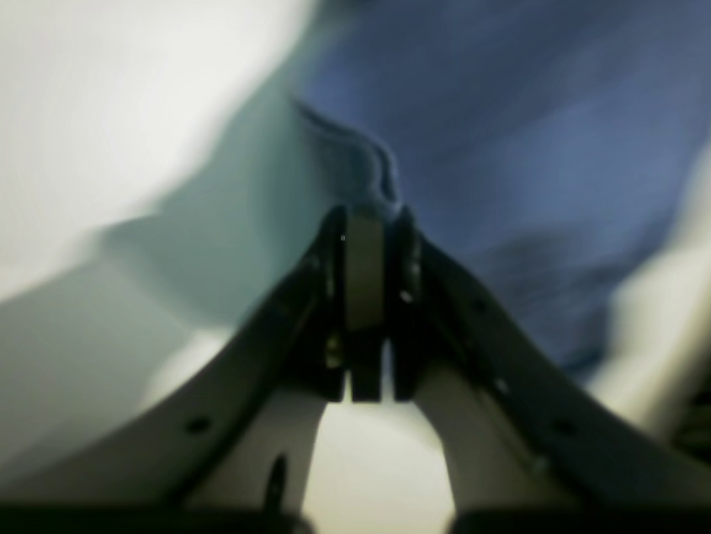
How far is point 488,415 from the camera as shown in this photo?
6.2 cm

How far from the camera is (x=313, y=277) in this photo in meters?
0.09

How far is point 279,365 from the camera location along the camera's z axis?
6.8 cm

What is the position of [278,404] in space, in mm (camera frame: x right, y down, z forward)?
(-11, 20, 68)

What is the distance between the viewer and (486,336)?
70mm

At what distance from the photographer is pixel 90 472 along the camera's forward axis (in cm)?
5.0

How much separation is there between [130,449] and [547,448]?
0.05 metres

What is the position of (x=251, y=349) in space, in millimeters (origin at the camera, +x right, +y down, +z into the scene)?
(-15, 12, 71)

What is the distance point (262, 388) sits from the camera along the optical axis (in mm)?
64

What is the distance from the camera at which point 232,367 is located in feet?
0.22

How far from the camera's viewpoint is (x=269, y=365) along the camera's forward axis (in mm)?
68

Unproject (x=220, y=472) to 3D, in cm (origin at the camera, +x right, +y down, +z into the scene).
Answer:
(-1.5, 2.3, 5.3)

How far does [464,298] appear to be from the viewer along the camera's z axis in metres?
0.08
